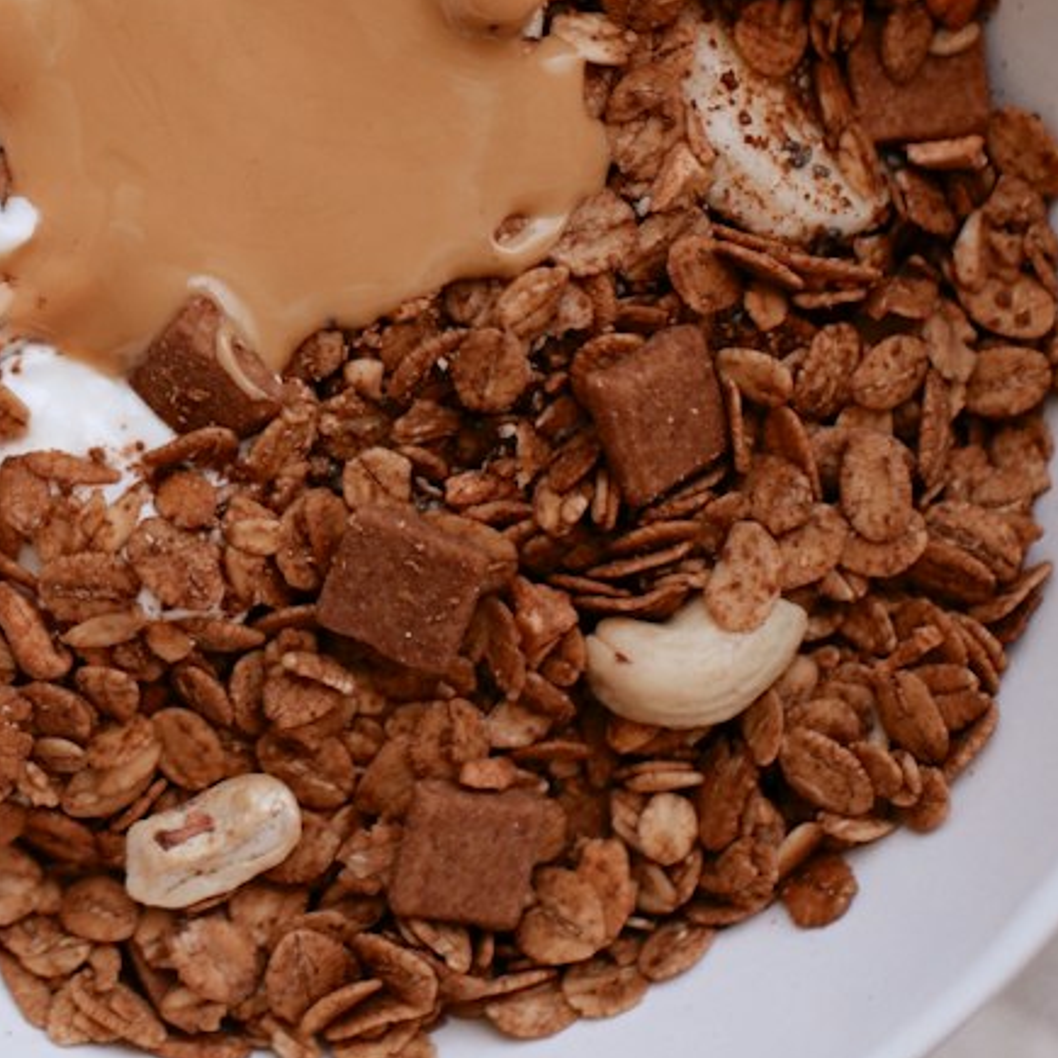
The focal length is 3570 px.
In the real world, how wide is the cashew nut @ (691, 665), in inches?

~0.4 inches

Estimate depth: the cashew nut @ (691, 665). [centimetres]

~31.6 centimetres

